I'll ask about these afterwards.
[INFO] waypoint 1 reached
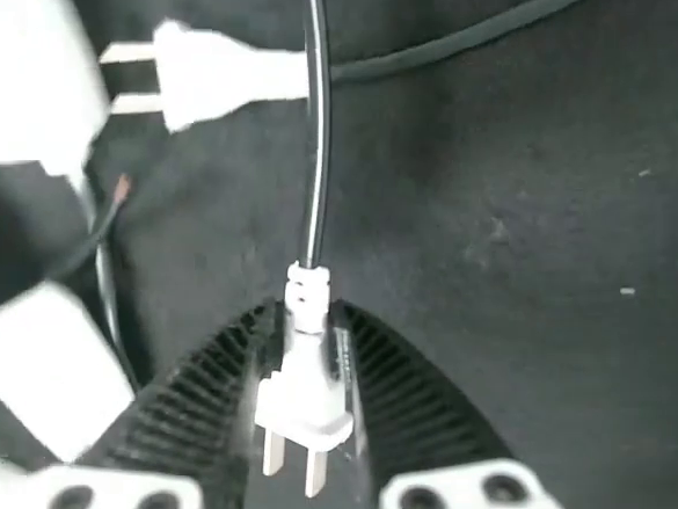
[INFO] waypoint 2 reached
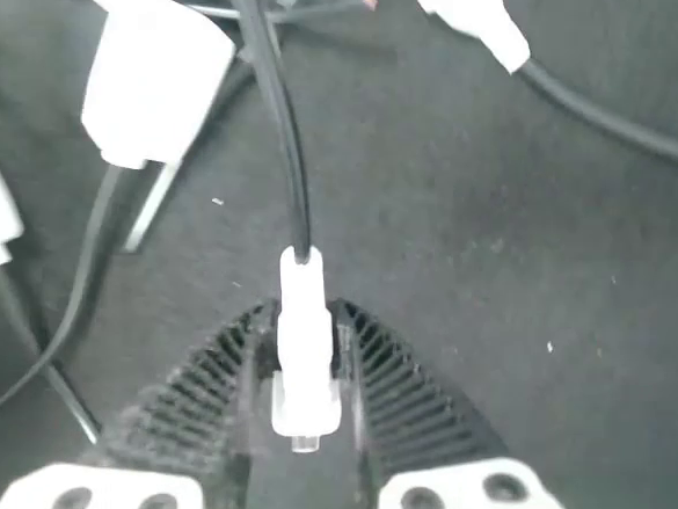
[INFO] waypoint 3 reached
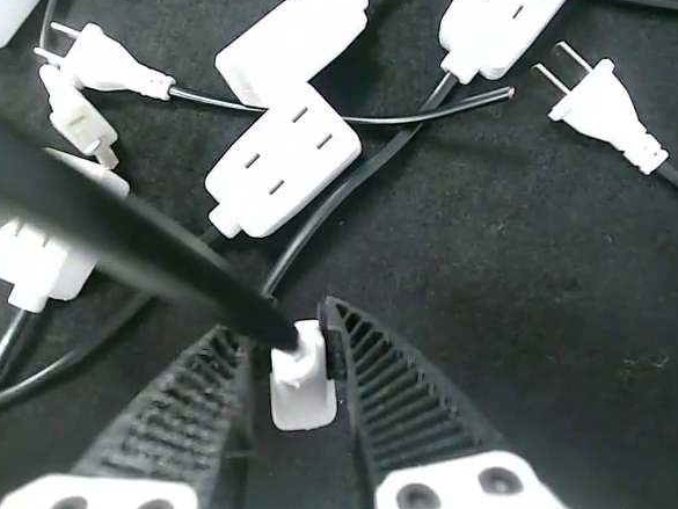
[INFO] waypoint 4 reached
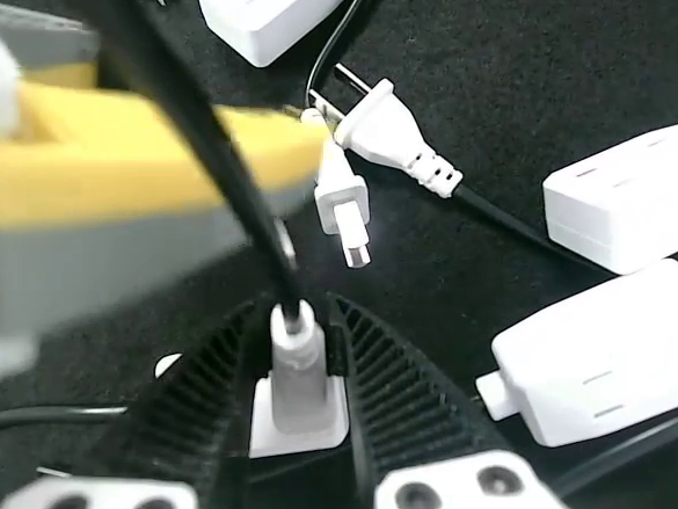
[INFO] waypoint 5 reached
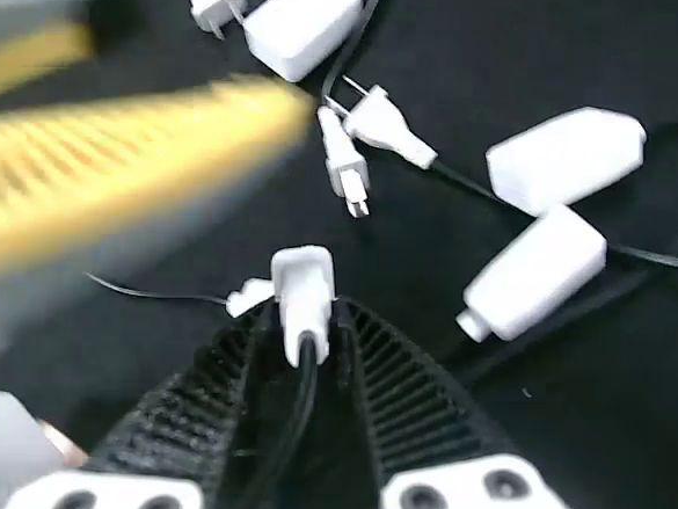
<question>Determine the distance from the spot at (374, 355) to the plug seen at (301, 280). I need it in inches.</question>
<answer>1.2 inches</answer>
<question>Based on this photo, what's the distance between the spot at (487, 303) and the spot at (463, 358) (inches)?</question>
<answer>1.2 inches</answer>
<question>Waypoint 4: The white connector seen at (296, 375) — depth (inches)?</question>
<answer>4.7 inches</answer>
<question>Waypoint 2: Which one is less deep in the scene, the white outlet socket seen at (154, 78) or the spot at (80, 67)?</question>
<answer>The white outlet socket seen at (154, 78)</answer>
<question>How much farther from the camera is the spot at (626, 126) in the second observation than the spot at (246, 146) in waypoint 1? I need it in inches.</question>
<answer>1.7 inches</answer>
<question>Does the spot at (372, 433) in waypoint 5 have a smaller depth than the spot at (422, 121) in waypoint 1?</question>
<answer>Yes</answer>
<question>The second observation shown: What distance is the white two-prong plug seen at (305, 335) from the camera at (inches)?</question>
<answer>4.6 inches</answer>
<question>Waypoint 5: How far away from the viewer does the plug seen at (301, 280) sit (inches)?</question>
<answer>5.2 inches</answer>
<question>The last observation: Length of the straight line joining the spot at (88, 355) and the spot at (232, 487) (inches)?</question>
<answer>6.9 inches</answer>
